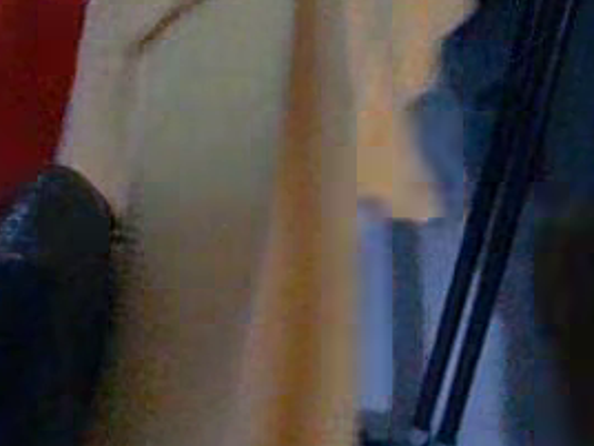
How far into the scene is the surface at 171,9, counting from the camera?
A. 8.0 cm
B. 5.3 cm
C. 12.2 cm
C
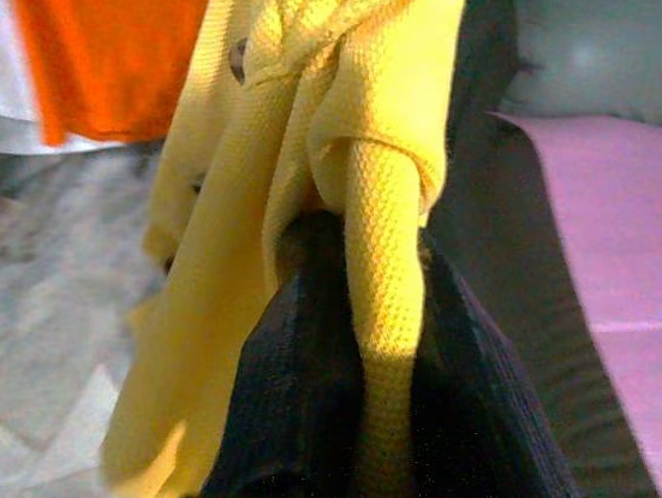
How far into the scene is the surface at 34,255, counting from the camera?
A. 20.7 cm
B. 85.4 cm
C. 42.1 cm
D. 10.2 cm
B
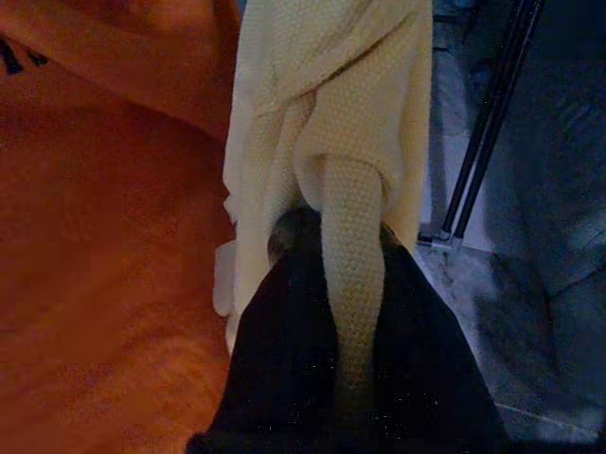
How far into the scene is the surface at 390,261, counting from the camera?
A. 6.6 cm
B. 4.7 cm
A
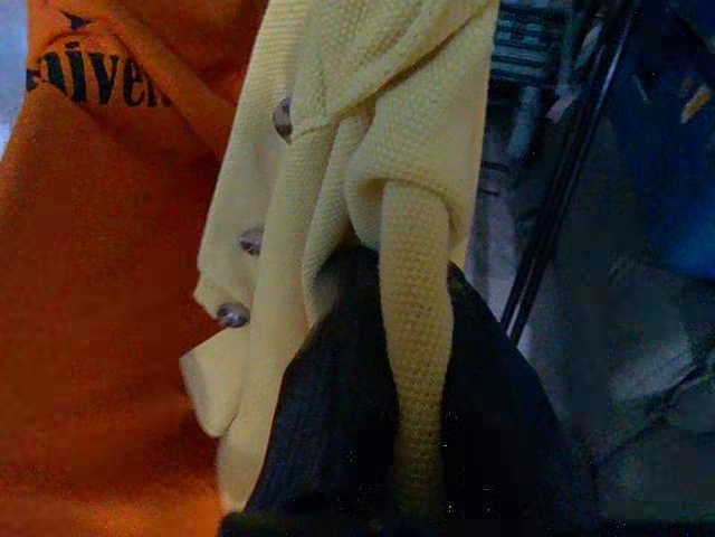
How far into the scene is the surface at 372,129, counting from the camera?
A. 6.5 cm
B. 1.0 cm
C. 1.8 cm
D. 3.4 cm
A
